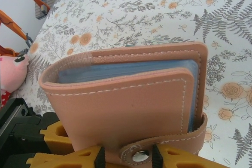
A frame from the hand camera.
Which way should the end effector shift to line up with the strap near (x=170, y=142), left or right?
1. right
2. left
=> 1
